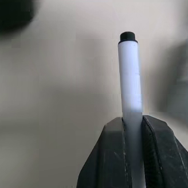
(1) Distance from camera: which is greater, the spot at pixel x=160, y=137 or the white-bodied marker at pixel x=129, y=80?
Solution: the white-bodied marker at pixel x=129, y=80
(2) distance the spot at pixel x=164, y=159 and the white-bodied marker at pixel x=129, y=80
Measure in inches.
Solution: 1.6 in
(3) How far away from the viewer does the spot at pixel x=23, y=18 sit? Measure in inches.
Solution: 6.0 in
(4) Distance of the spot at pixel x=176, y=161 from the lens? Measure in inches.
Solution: 2.4 in
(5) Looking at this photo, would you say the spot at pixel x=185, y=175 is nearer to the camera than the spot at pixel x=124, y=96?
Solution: yes
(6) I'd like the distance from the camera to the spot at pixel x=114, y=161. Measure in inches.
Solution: 2.5 in
